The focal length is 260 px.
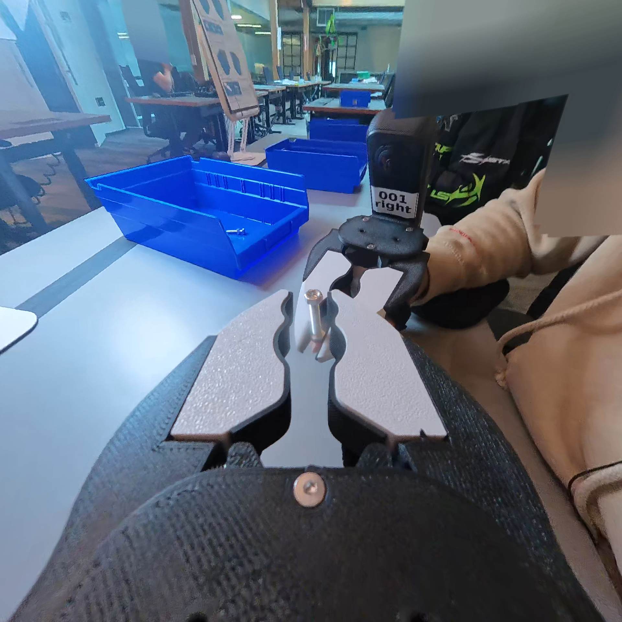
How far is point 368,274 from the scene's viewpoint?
199mm

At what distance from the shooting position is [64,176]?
3.046 m

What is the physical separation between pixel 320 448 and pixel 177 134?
11.870 feet

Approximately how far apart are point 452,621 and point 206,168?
65.2 centimetres

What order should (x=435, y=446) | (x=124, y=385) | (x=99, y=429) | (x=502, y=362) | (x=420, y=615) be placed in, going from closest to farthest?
(x=420, y=615) → (x=435, y=446) → (x=99, y=429) → (x=124, y=385) → (x=502, y=362)

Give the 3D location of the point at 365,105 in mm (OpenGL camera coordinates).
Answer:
(515, 1937, -2463)

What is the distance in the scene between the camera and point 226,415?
0.067m

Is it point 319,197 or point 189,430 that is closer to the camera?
point 189,430

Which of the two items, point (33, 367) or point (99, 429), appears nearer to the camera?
point (99, 429)

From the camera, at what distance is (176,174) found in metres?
0.531

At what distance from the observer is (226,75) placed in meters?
0.858

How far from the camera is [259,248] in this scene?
392 millimetres

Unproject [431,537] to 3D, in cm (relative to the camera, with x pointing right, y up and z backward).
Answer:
(2.0, -3.8, -4.4)

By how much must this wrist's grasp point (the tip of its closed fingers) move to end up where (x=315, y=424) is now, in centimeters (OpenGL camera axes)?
(0.4, -11.1, -9.0)

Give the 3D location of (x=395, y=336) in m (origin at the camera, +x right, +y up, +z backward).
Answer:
(0.031, -0.009, -0.095)

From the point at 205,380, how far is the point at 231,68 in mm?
1197

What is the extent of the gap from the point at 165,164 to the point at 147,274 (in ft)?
0.835

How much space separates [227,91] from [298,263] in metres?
0.801

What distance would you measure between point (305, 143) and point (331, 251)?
880 millimetres

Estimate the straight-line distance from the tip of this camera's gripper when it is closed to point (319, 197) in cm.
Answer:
69.7

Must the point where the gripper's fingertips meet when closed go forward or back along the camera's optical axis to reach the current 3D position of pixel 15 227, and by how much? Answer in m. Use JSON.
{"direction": "forward", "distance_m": 1.485}

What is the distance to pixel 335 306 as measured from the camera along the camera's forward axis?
115mm

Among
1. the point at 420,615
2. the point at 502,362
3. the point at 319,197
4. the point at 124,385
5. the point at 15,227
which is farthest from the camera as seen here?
the point at 15,227

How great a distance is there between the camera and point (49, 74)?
3461 mm

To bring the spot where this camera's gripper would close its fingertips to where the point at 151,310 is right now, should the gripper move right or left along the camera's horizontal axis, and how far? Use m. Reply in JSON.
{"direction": "left", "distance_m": 0.208}

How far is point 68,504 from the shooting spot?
18.7 centimetres
